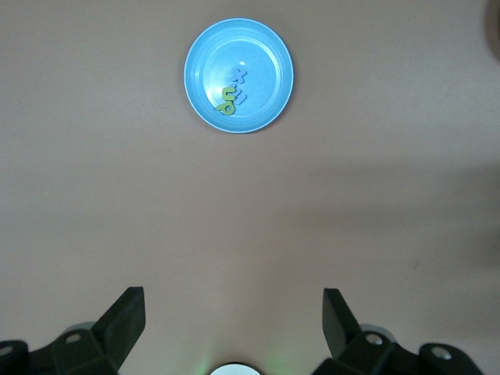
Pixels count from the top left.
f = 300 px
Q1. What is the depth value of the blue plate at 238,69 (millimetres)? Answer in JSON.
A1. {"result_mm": 563}

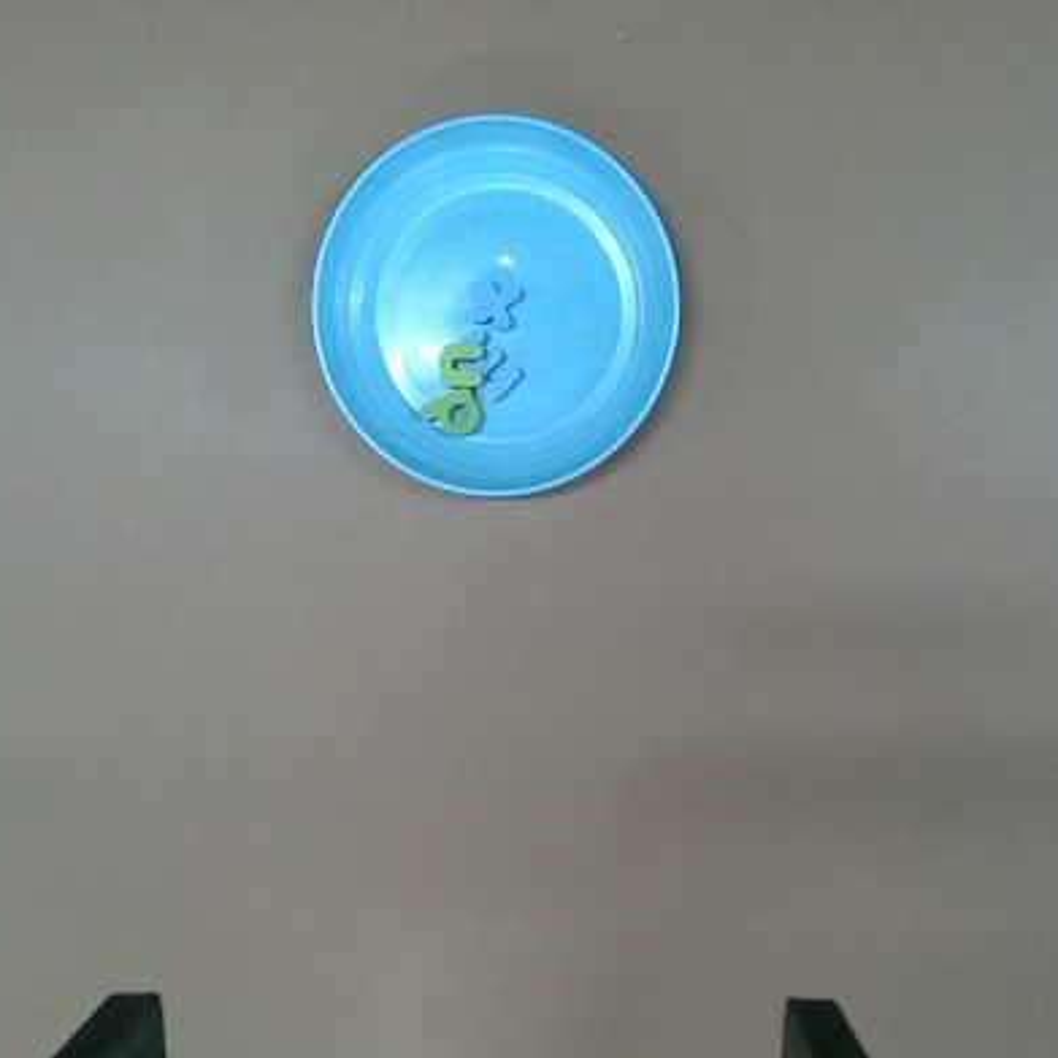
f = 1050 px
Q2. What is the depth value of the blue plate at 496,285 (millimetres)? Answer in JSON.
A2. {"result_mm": 581}

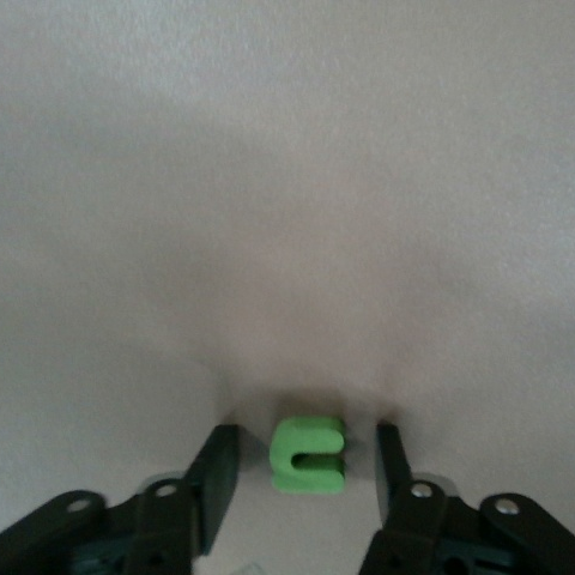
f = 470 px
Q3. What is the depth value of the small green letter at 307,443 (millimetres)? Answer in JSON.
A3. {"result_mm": 144}

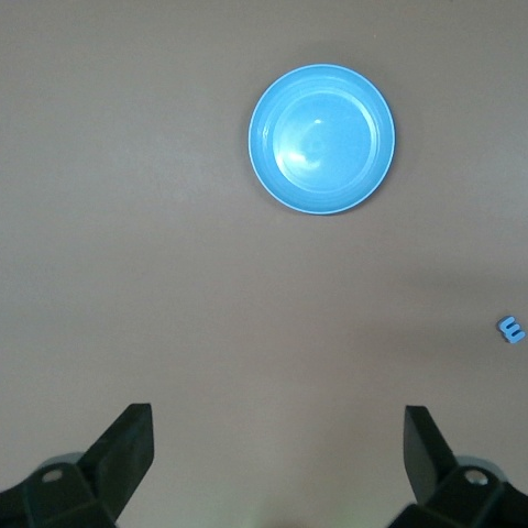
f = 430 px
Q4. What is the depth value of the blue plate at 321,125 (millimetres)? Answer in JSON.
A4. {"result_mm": 595}

